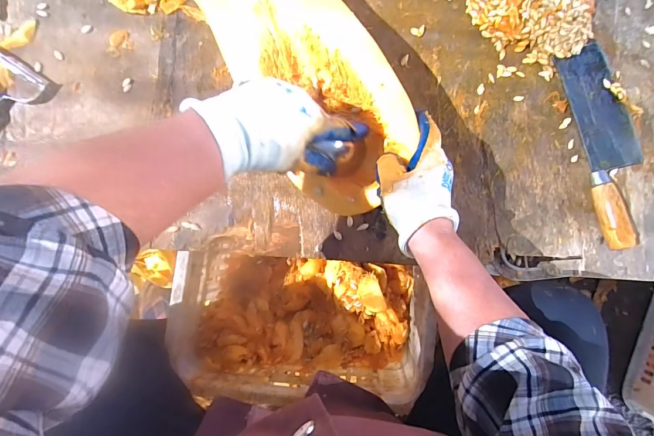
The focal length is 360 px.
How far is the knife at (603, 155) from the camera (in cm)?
46.4
